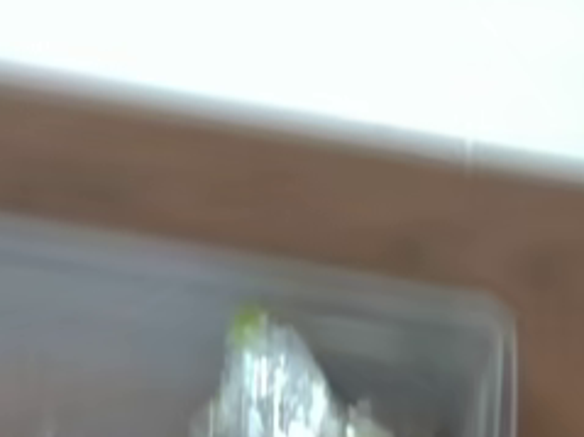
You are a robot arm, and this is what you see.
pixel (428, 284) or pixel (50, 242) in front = pixel (50, 242)
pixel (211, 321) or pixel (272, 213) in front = pixel (211, 321)
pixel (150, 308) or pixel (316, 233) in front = pixel (150, 308)
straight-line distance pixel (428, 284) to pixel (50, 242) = 0.220 meters
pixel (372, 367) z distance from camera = 0.390 meters
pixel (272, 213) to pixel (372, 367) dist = 0.170 meters
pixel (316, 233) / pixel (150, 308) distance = 0.152 meters
